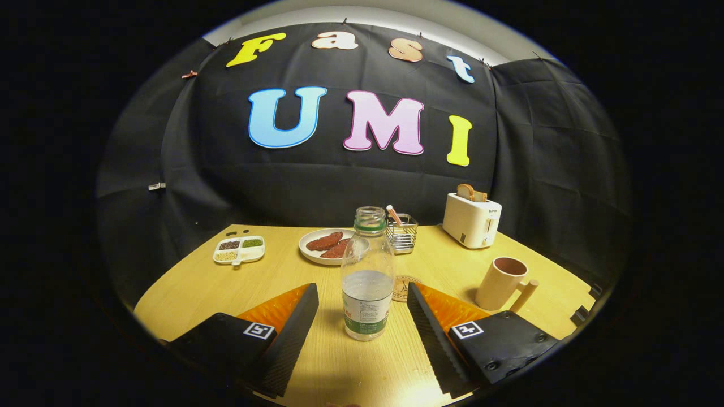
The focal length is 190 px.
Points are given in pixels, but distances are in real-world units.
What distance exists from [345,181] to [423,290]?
643mm

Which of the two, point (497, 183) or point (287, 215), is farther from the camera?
point (497, 183)

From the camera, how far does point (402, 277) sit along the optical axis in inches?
15.82

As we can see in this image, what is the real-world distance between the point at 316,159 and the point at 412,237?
1.568 feet

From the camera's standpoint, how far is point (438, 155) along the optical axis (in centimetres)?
81.9

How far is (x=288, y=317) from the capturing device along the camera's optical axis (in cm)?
8.9

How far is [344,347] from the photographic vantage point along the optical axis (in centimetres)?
20.6

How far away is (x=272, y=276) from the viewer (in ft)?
1.212

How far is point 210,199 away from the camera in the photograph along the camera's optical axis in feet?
1.918

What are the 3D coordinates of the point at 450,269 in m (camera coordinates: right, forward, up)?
(0.221, 0.440, -0.179)

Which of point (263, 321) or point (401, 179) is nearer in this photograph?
point (263, 321)

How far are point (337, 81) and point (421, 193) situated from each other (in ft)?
2.307

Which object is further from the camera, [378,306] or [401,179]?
[401,179]

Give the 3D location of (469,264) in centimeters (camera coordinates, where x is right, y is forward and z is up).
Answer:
(29.1, 45.3, -17.6)

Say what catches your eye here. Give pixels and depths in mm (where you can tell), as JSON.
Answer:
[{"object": "divided dish", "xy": [239, 249], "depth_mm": 421}, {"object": "wooden table", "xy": [186, 288]}, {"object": "beige cup", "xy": [501, 282], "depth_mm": 248}, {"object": "round coaster", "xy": [403, 287], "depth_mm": 363}, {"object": "clear plastic bottle", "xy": [367, 277]}, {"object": "wire holder", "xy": [402, 232]}]

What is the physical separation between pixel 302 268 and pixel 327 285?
9.4 cm

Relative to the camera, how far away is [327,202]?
0.724m

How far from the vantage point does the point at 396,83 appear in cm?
67.8
